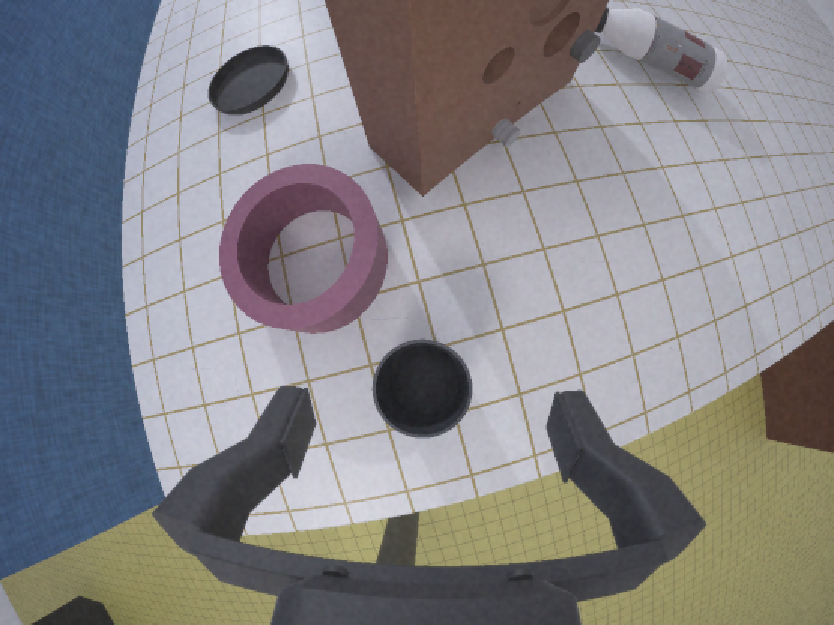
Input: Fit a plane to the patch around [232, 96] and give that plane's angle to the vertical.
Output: 90°
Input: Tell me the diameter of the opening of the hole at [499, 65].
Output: 0.03 m
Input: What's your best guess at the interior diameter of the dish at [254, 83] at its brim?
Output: 0.08 m
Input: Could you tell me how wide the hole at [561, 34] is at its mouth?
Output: 0.04 m
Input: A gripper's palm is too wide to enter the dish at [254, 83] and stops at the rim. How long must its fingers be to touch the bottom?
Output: 0.01 m
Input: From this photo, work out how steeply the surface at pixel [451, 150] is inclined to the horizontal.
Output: 90°
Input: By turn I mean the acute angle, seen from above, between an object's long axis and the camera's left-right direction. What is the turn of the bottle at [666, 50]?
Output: 15°
